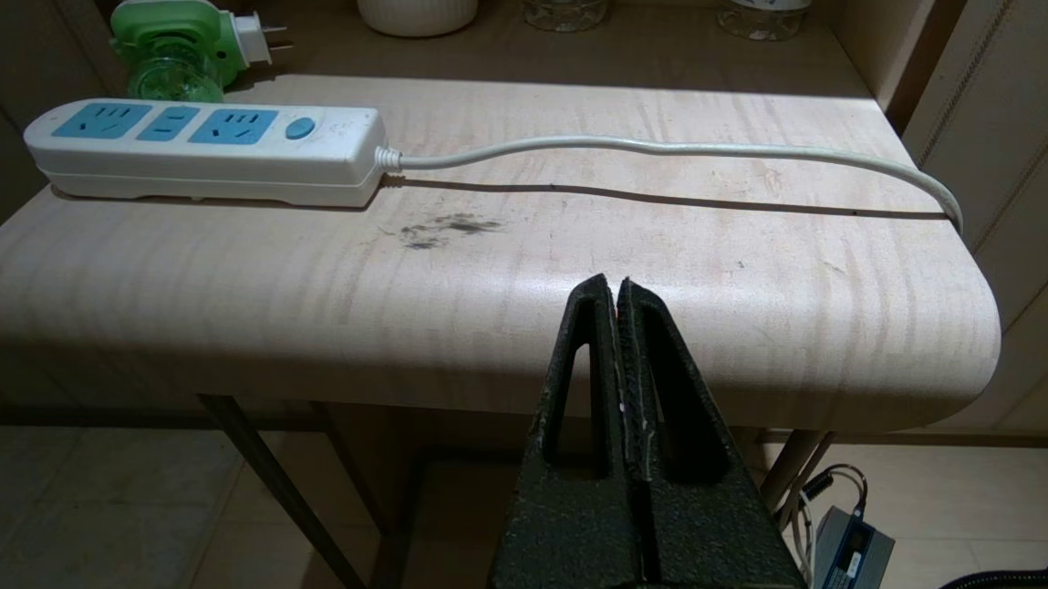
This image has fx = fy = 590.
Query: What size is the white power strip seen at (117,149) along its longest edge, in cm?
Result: 16.6
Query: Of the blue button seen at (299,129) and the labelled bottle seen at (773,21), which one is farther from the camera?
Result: labelled bottle
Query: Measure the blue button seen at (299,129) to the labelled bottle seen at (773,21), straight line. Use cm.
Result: 35.6
